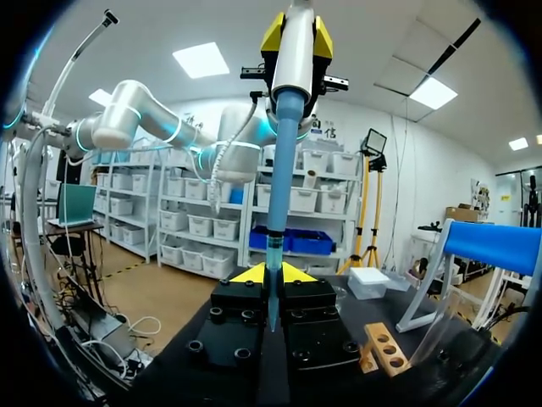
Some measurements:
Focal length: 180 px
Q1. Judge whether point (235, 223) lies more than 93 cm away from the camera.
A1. yes

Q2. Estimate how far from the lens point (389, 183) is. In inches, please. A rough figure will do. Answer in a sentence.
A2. The estimated depth of point (389, 183) from the camera is 86 in.

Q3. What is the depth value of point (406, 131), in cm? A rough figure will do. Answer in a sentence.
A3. The camera sees point (406, 131) at a depth of 221 cm.

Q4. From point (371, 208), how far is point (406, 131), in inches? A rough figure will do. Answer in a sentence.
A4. In the real scene, point (371, 208) and point (406, 131) are separated by 60 in, point to point.

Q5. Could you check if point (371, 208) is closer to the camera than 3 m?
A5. yes

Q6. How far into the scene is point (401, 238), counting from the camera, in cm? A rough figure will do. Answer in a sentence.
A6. From where the picture was taken, point (401, 238) is about 216 cm away.

